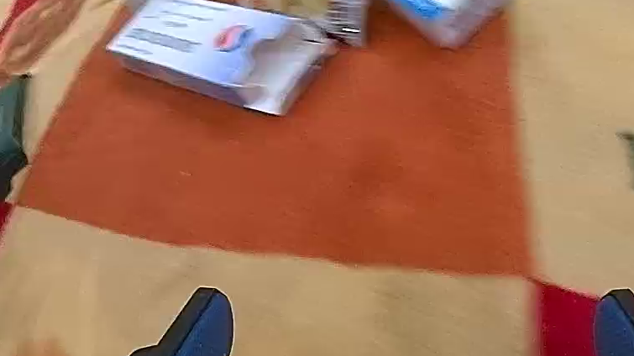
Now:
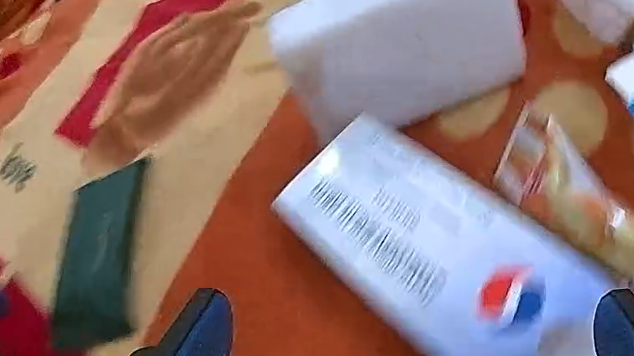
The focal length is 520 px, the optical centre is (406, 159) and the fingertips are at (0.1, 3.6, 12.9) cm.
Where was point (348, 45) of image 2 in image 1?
out of view
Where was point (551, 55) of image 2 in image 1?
out of view
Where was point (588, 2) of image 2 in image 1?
out of view
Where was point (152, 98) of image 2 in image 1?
[27, 46]
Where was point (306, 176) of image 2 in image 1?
[123, 32]
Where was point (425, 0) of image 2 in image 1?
out of view
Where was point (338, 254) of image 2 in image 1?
[142, 59]
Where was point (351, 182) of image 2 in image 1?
[148, 23]
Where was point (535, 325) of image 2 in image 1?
[248, 42]
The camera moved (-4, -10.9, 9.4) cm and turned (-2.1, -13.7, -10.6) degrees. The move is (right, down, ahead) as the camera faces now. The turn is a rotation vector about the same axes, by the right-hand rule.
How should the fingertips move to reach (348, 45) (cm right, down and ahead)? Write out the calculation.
Same point in image 1: out of view, so can't triangulate
Depth by eye ~ 17.0 cm
Right of the camera = (x - centre x) * depth / focal length = (348 - 406) * 17.0 / 520 = -1.9 cm
Down from the camera = (y - centre y) * depth / focal length = (45 - 159) * 17.0 / 520 = -3.7 cm
Offset = (right, down, depth) - fingertips = (-1.9, -3.7, 17.0) - (0.1, 3.6, 12.9) = (-2.0, -7.3, 4.1) cm
Between the fingers? no
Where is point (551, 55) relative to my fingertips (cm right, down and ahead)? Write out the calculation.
Same point in image 1: out of view, so can't triangulate
Depth by eye ~ 21.0 cm
Right of the camera ~ 6.1 cm
Down from the camera ~ -4.4 cm
Offset = (right, down, depth) - fingertips = (6.1, -4.4, 21.0) - (0.1, 3.6, 12.9) = (6.0, -8.0, 8.1) cm
Between the fingers? no
